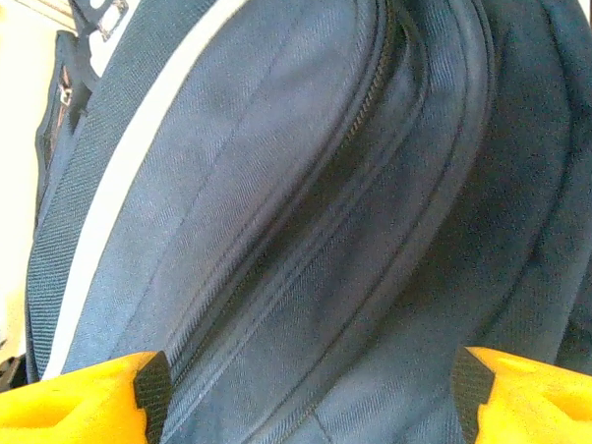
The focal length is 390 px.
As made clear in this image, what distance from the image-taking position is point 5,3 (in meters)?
0.637

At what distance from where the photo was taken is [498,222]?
128 mm

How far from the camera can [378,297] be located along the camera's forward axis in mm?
120

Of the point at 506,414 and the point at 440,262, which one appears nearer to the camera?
the point at 506,414

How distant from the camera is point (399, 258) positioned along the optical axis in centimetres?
11.9

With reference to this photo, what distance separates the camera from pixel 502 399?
0.230 feet

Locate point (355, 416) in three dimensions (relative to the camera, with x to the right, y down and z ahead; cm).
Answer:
(1.9, 6.4, 12.5)

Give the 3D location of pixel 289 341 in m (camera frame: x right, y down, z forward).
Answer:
(-0.002, 0.036, 0.118)

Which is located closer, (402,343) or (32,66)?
(402,343)

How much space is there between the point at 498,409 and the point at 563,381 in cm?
1.3

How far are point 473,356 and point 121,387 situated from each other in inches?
2.82

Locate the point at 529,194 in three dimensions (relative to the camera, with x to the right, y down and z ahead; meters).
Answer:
(0.077, -0.009, 0.126)

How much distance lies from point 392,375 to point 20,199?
28.08 inches

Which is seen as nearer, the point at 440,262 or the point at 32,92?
the point at 440,262

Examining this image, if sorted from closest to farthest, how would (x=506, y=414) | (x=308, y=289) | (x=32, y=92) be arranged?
(x=506, y=414) < (x=308, y=289) < (x=32, y=92)

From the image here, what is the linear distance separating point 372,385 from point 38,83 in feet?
2.537

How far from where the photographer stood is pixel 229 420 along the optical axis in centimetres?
12.5

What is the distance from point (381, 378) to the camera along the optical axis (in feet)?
0.407

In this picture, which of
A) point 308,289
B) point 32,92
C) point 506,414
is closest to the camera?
point 506,414

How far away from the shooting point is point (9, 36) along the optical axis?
64.5 centimetres

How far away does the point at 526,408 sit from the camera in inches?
2.48

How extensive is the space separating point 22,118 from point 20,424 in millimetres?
741

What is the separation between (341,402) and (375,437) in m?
0.016
